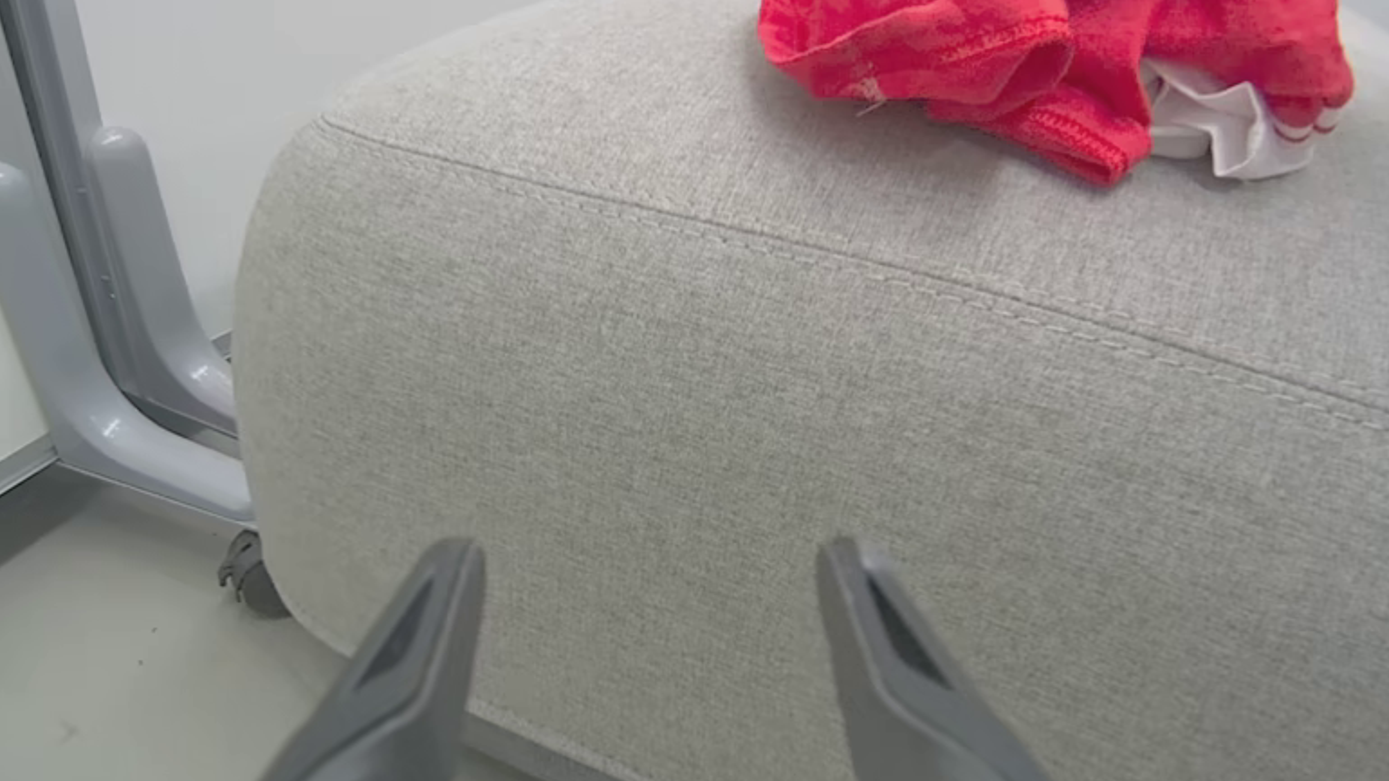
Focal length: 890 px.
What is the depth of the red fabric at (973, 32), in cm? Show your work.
Physical size: about 15.1 cm
Endpoints: (760, 32), (1337, 32)
Size in pixels = 1337 - 760 = 577 px
Distance from the camera = focal length * physical size / size in pixels = 890 * 15.1 / 577 = 23.3 cm
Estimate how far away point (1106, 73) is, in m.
0.232
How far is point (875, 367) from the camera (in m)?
0.233
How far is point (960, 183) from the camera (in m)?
0.244
